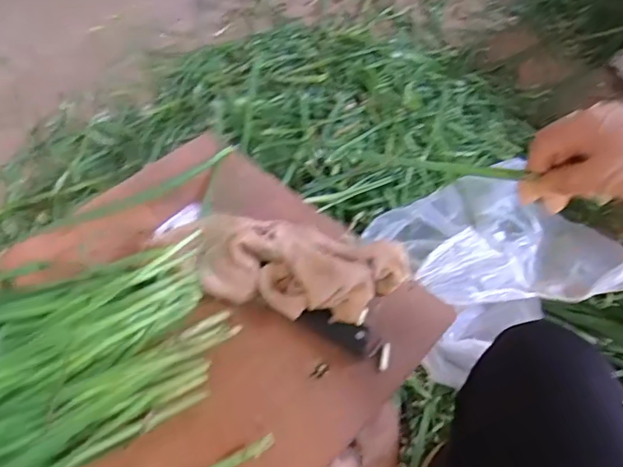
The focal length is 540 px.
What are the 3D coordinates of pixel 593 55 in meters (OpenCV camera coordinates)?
(0.823, -0.520, 1.508)

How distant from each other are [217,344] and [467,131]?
85.0 cm

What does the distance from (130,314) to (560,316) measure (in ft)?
2.116

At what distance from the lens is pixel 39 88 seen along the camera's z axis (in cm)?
141.2

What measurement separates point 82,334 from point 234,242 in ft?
0.519

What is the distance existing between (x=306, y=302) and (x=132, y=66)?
1134 millimetres

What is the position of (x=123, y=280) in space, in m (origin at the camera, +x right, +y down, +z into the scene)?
(-0.182, 0.046, 0.535)

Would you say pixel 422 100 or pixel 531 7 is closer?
pixel 422 100

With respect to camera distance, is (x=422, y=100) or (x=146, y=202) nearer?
(x=146, y=202)

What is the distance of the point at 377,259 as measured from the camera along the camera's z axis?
541 millimetres

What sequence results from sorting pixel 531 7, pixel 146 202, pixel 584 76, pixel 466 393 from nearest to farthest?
pixel 466 393, pixel 146 202, pixel 584 76, pixel 531 7

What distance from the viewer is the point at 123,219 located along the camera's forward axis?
0.629m

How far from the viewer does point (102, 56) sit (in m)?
1.473

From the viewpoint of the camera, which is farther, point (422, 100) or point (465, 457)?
point (422, 100)

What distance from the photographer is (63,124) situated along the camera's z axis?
1293 mm

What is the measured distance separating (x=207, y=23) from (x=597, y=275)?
124.8cm

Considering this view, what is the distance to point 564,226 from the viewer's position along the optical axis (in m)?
0.940

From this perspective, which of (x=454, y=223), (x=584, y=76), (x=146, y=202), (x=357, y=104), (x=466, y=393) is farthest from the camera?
(x=584, y=76)

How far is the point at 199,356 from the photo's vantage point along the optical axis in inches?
19.23

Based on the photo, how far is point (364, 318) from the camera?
0.537 meters

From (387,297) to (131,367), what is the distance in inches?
9.98

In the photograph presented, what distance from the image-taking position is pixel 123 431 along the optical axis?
0.461 meters

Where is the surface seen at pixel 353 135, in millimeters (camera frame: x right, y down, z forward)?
(82, -190, 1032)
